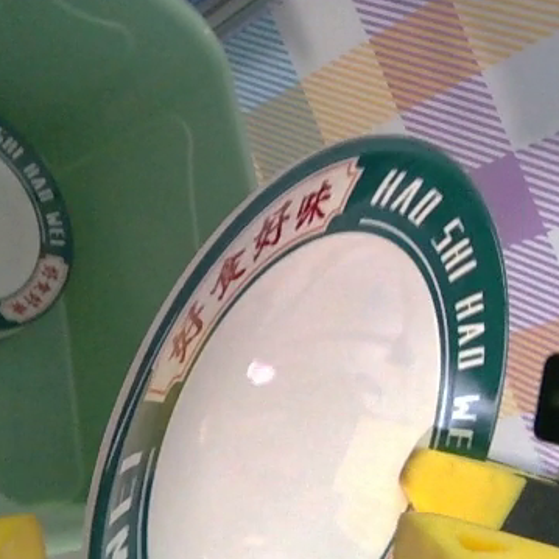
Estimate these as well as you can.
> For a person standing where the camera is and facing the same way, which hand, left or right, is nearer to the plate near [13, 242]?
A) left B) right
A) left
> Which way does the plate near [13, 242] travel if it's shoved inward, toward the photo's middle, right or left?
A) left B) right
B) right
